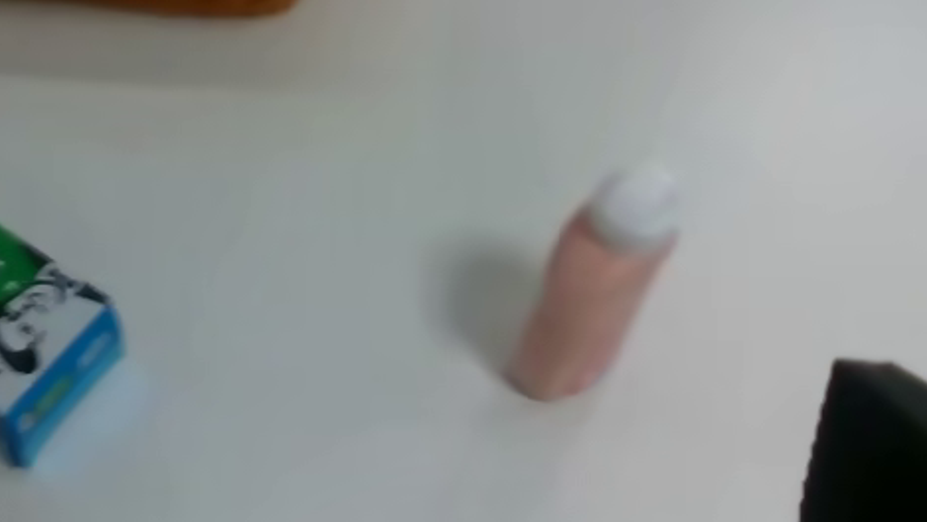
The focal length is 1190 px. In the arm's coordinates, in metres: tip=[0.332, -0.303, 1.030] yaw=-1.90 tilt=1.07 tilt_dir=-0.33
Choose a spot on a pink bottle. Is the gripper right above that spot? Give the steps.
Pink bottle: at (593, 287)
Going straight down, the gripper lands: below the picture
Gap right in the picture ≈ 0.092 m
Gap up in the picture ≈ 0.164 m
Picture right, in the arm's axes = (cos(yaw), sin(yaw)) = (cos(-1.90), sin(-1.90)) = (-0.323, -0.946)
Picture up, in the arm's axes = (-sin(yaw), cos(yaw)) = (0.946, -0.323)
Move = gap right * picture right + gap up * picture up = 0.092 * (-0.323, -0.946) + 0.164 * (0.946, -0.323) = (0.125, -0.140) m
Goal = tip + move = (0.332, -0.303) + (0.125, -0.140) = (0.457, -0.443) m
Distance to move = sqrt(0.125^2 + (-0.140)^2) = 0.188 m
Lined up (within 0.02 m)? 0.188 >= 0.02, so no
